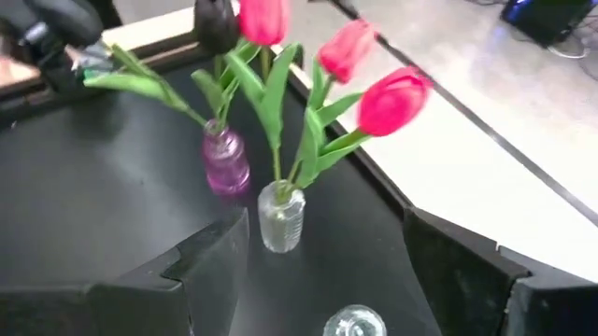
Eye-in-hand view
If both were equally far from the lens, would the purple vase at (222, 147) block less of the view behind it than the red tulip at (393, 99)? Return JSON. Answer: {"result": "no"}
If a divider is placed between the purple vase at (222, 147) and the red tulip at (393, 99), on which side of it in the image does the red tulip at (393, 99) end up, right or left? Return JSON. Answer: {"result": "right"}
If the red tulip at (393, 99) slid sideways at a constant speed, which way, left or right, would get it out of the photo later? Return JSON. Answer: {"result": "left"}
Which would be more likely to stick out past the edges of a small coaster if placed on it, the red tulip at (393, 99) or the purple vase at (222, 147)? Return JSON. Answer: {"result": "the purple vase"}
